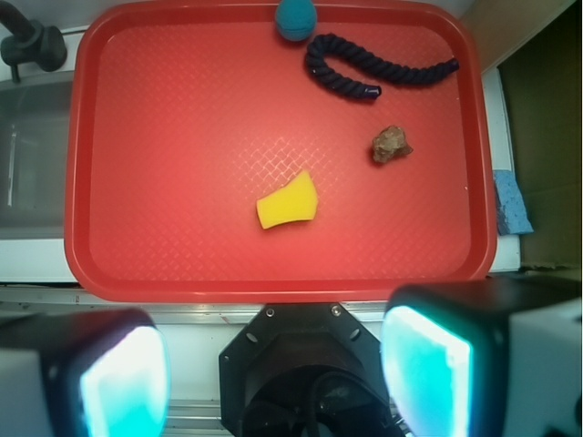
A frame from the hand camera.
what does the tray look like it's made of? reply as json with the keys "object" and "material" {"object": "tray", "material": "plastic"}
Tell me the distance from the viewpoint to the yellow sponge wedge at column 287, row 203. roughly 26.8 cm
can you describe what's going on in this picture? a red tray is seen from above with a few small things on it: a teal ball, a dark blue rope, a brown lumpy object and a yellow wedge-shaped piece. there's a grey sink-like basin off to the left and a blue piece lying beyond the right edge. the gripper's dark parts, with glowing cyan patches, show along the bottom.
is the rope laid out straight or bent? bent into a hook shape
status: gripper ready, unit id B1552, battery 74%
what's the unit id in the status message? the unit id is B1552.
